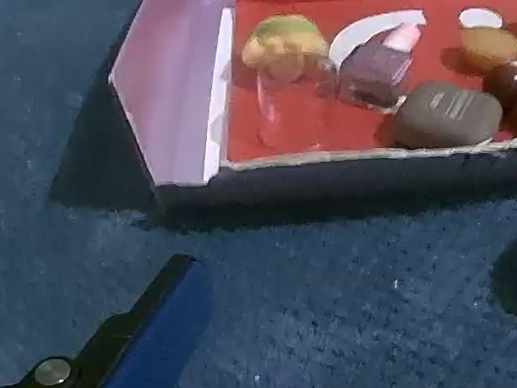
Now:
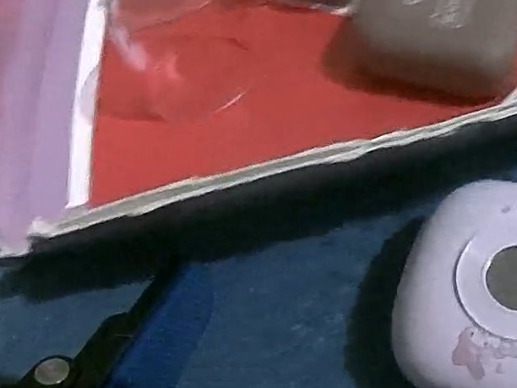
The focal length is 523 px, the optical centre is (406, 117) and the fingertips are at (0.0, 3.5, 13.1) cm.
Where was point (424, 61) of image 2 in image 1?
[436, 135]
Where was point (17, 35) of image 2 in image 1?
[159, 85]
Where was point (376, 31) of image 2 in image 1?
[410, 118]
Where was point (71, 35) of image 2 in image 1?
[201, 93]
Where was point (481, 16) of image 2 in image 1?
[472, 116]
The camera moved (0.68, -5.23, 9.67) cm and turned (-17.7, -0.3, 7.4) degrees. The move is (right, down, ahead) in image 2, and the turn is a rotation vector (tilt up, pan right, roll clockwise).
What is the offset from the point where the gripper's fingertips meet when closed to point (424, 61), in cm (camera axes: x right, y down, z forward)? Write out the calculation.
Match in image 1: (436, 135)
Lens distortion: small
Corrected for the turn = (436, 135) rotated by (17.7, 0.3, -7.4) degrees = (431, -34)
Parallax in y = -34 - 61 = -95 px
Pixels from centre = -34 - 117 = -151 px
Depth = (focal length × move down - pixels from centre × move ahead) / parallax = (523 × (-5.23) - (-151) × 9.67) / (-95) = (-2735.29 - (-1460.17)) / (-95) = -1275.12 / (-95) = 13.4 cm
Right of the camera = (x - centre x) × depth / focal length = (424 - 406) × 13.4 / 523 = 0.5 cm
Down from the camera = (y - centre y) × depth / focal length = (61 - 117) × 13.4 / 523 = -1.4 cm
From the fingertips = (right, down, depth) - fingertips = (0.5, -1.4, 13.4) - (0.0, 3.5, 13.1) = (0.5, -4.9, 0.3) cm
Would the fingertips close on that exact spot? no
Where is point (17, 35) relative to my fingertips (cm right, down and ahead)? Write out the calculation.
Match in image 1: (159, 85)
Lens distortion: too large to triangulate
Depth ≈ 14.3 cm
Right of the camera ≈ -13.5 cm
Down from the camera ≈ -2.9 cm
From the fingertips = (right, down, depth) - fingertips = (-13.5, -2.9, 14.3) - (0.0, 3.5, 13.1) = (-13.5, -6.4, 1.2) cm
Would the fingertips close on that exact spot? no
